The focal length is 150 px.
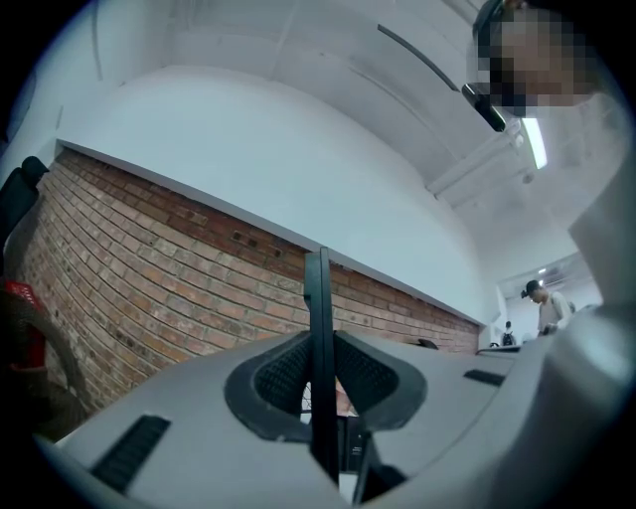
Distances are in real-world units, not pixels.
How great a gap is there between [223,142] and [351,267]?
89.2 centimetres

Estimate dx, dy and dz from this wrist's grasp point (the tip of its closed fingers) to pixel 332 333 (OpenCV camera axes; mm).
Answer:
(1, 4, -8)

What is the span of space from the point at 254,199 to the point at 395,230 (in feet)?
2.562

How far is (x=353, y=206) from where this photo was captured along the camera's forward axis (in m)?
0.753

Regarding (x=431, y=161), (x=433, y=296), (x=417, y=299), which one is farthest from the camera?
(x=431, y=161)

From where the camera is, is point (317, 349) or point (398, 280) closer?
point (317, 349)

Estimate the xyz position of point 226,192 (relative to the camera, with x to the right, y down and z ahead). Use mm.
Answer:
(-356, -239, 488)

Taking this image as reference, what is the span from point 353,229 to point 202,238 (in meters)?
0.671

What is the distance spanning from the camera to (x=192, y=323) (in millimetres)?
411

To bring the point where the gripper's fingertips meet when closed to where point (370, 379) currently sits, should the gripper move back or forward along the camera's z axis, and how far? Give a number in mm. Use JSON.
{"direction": "back", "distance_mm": 45}

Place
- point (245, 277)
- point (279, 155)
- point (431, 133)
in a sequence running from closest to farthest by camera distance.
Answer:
point (245, 277) < point (279, 155) < point (431, 133)

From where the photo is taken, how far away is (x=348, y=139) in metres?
1.033

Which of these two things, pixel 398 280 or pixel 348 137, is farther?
pixel 348 137

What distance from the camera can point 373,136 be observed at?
131.6cm

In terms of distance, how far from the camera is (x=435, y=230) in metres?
1.166

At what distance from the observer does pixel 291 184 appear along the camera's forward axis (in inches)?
24.83

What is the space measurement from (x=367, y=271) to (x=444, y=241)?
110.8 centimetres

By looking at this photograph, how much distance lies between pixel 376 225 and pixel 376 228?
2.1 cm

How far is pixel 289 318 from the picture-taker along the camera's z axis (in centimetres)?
57.5

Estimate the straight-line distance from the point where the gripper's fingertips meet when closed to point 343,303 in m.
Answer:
0.627

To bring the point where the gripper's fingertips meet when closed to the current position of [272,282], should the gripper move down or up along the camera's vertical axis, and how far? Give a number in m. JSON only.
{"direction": "down", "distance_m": 0.061}

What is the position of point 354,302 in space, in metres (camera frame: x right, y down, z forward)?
(0.174, 0.242, 0.727)

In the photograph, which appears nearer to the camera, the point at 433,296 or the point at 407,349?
the point at 407,349

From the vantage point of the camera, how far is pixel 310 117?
94.4 cm

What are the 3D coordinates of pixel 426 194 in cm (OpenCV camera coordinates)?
(118.6, -67.6, 138.2)

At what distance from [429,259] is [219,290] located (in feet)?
4.148

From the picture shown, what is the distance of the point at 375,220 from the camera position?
31.25 inches
